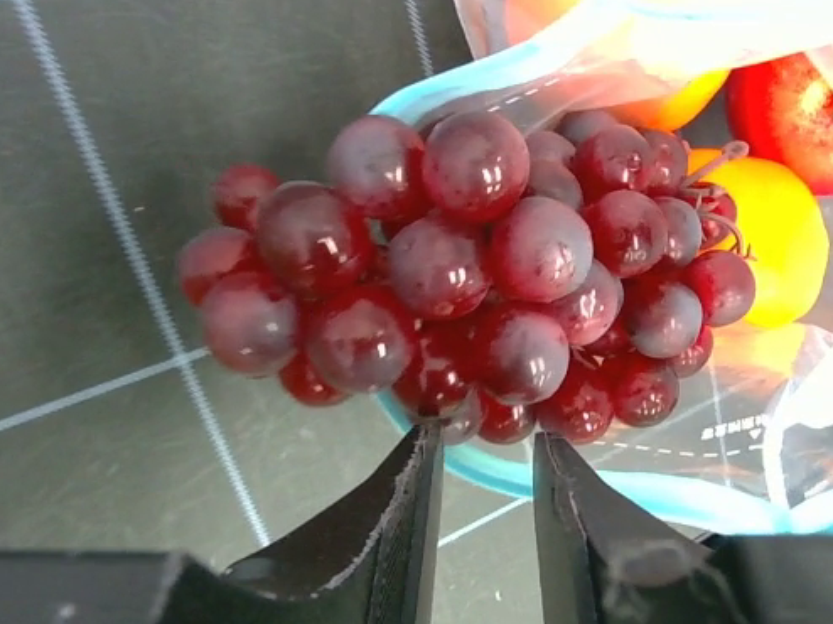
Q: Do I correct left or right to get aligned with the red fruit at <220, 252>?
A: left
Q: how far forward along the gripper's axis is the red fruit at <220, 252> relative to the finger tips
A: approximately 2.5 centimetres
